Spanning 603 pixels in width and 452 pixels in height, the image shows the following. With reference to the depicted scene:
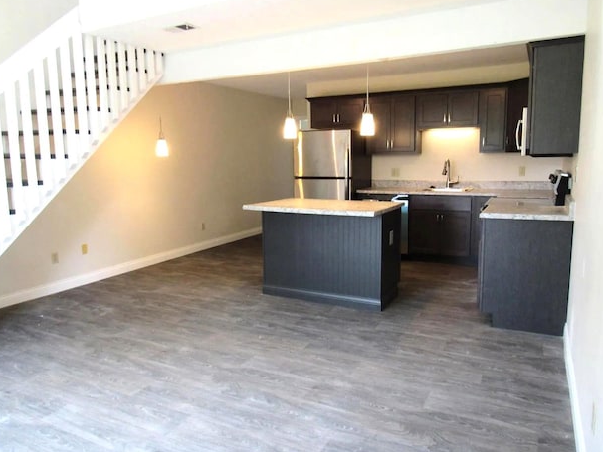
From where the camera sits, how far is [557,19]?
9.81 feet

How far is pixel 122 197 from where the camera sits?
555 centimetres

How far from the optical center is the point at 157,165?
6.01 m

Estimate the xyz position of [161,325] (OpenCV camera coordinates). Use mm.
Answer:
(-1149, 818, 3759)

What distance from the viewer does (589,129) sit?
2.55 meters

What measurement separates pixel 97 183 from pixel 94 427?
347cm

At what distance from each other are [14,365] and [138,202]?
2.99m

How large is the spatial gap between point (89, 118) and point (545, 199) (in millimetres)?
4390

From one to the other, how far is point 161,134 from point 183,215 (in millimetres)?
1405

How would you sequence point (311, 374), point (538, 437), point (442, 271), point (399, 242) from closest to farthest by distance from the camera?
point (538, 437), point (311, 374), point (399, 242), point (442, 271)

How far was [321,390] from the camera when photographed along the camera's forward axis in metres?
2.66

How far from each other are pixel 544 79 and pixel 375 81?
3318mm

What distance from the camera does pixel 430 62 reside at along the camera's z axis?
17.5ft

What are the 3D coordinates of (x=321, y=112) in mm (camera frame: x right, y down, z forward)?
(292, -1620, 6489)

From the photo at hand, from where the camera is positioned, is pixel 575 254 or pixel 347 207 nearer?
pixel 575 254

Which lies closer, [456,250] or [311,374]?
[311,374]

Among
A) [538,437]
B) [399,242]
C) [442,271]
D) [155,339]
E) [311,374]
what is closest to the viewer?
[538,437]

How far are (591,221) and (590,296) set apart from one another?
395 millimetres

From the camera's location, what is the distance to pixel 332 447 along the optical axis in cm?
214

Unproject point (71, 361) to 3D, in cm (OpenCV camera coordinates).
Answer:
(-157, 92, 311)

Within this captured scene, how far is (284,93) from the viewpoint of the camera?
7807 millimetres

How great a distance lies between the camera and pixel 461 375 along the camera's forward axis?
9.22 ft

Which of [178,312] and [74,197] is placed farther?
[74,197]
